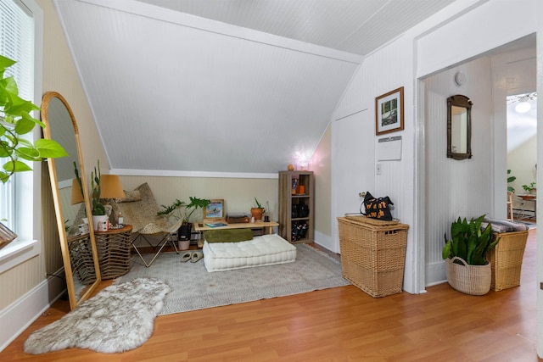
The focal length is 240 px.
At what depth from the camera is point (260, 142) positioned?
12.6 ft

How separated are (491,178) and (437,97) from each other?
1.29 meters

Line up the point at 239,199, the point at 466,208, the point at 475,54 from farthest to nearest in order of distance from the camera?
the point at 239,199 > the point at 466,208 > the point at 475,54

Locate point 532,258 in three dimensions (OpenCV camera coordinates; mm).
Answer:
(3448, 1032, 3229)

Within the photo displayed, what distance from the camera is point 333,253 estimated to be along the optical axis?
356cm

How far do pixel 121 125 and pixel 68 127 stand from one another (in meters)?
0.88

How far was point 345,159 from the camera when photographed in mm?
3395

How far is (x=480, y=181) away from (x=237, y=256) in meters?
3.01

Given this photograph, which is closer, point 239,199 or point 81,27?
point 81,27

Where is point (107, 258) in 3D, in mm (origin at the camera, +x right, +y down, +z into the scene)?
(-1708, 803, 2541)

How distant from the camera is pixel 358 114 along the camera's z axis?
124 inches

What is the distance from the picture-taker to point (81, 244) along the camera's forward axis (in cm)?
225

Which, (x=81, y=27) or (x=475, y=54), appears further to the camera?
(x=81, y=27)

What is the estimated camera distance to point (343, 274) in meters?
2.69

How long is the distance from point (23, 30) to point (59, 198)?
128 cm

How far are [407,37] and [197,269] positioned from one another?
3.35m

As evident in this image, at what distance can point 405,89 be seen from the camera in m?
2.44

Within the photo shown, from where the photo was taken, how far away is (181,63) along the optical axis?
2689 millimetres

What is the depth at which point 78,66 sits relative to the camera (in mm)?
2545

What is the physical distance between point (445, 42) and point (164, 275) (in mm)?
3551

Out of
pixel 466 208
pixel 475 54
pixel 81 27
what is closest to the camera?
pixel 475 54

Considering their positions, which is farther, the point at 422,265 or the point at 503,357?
the point at 422,265

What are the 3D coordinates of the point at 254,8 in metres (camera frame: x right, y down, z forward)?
(-0.16, -1.57, 2.23)
